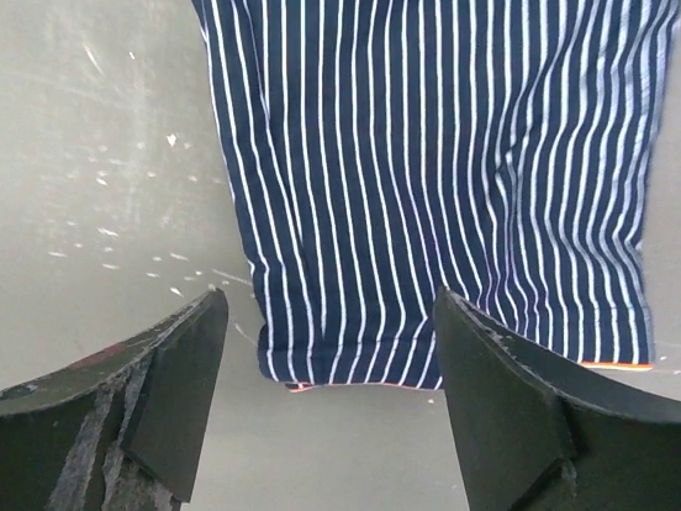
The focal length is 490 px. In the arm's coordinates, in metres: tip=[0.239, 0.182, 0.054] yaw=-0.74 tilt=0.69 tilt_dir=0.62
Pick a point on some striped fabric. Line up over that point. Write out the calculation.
Striped fabric: at (438, 105)
Going straight down, the gripper lands at: (315, 275)
Gap right in the image ≈ 0.045 m
Gap up in the image ≈ 0.063 m
Image right, in the arm's axes = (cos(yaw), sin(yaw)) = (cos(-0.74), sin(-0.74)) = (0.738, -0.674)
Image up, in the arm's axes = (-sin(yaw), cos(yaw)) = (0.674, 0.738)
Move = gap right × image right + gap up × image up = 0.045 × (0.738, -0.674) + 0.063 × (0.674, 0.738) = (0.076, 0.016) m
Target = tip + move = (0.239, 0.182) + (0.076, 0.016) = (0.315, 0.198) m
Distance to move = √(0.076² + 0.016²) = 0.078 m
Lined up before the move (within 0.02 m)? 0.078 ≥ 0.02, so no
